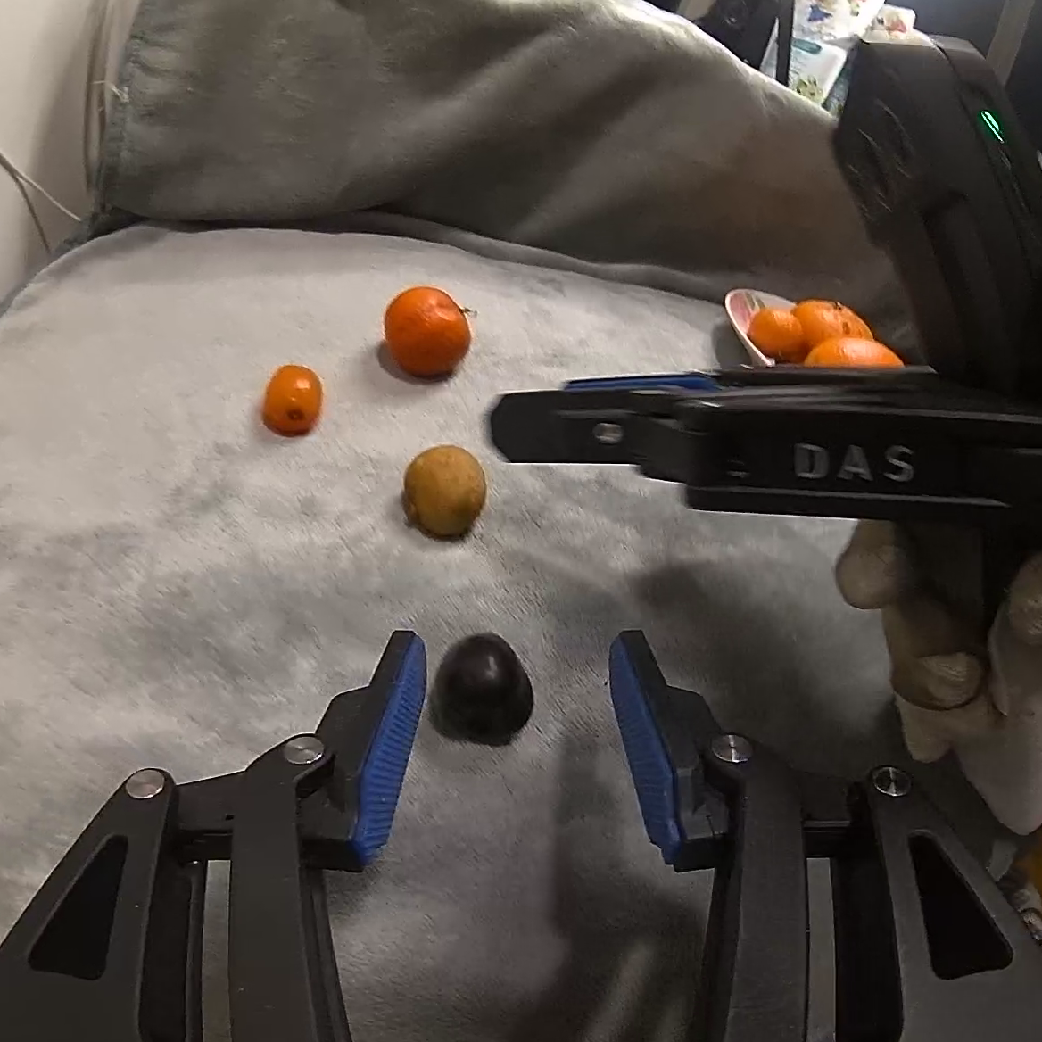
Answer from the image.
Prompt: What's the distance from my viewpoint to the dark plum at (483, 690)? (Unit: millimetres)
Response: 127 millimetres

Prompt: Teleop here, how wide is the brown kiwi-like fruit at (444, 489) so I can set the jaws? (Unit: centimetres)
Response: 2.8 centimetres

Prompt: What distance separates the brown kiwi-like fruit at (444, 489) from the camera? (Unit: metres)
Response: 0.174 metres

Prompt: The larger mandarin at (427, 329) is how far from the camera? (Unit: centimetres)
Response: 22.0 centimetres

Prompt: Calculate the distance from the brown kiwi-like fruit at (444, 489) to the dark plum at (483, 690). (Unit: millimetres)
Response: 70 millimetres

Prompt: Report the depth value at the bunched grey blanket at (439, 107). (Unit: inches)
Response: 10.5 inches

